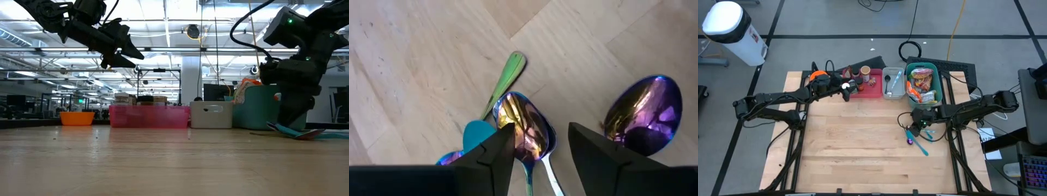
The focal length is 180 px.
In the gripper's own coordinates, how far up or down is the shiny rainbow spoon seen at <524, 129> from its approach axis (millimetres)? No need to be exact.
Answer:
3 mm down
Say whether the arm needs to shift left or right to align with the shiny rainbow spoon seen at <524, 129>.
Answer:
left
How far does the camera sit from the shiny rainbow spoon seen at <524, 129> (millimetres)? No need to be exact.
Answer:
roughly 114 mm
